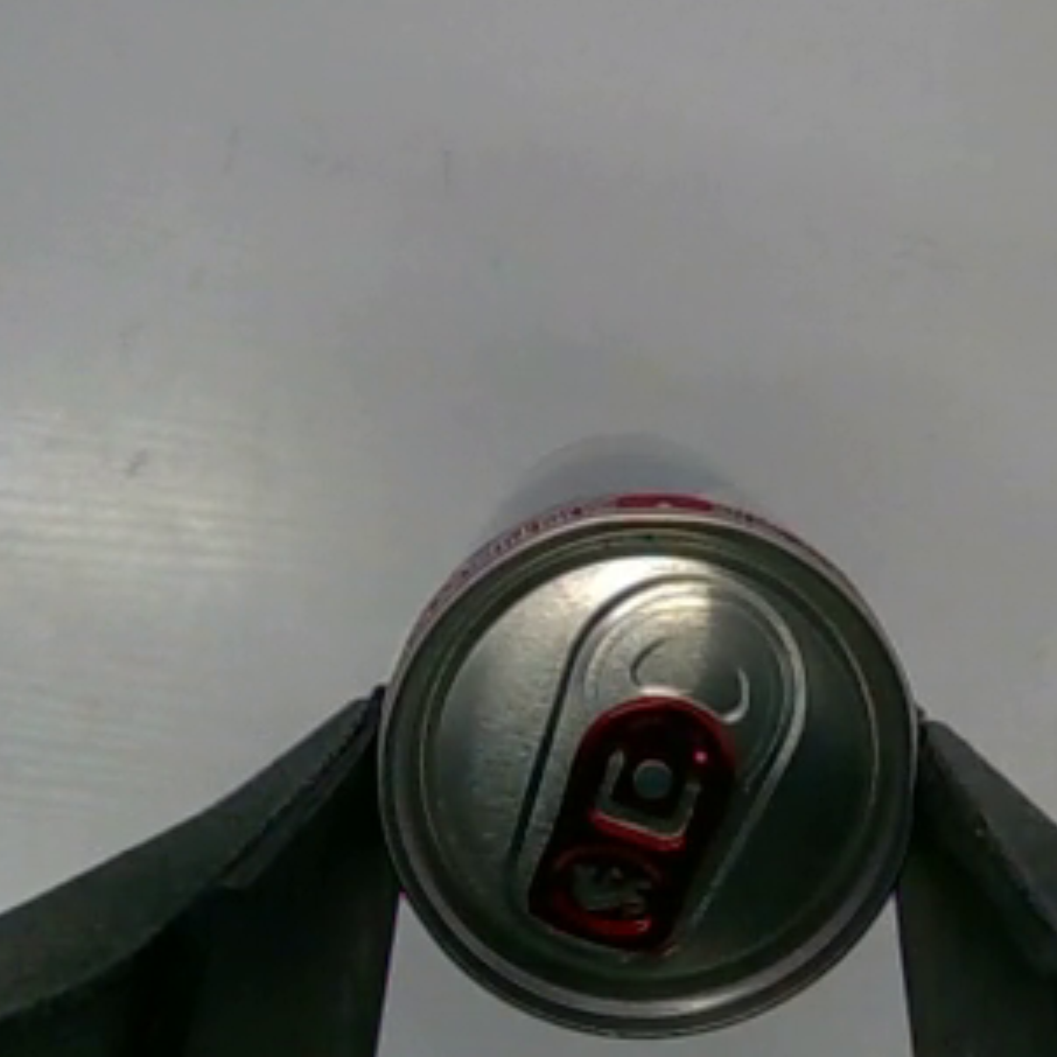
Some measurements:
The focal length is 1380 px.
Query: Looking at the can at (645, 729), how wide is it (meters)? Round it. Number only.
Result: 0.05
